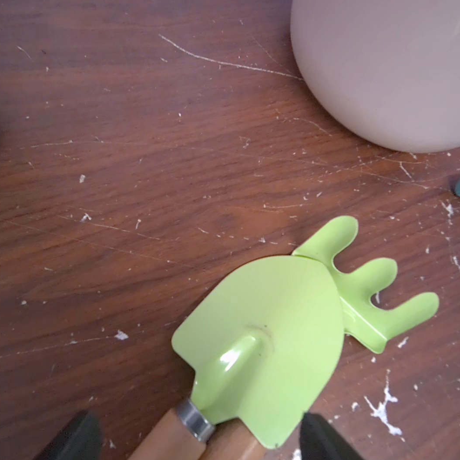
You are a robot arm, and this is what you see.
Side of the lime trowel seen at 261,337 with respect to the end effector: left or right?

right

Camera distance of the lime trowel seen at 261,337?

approximately 14.8 cm

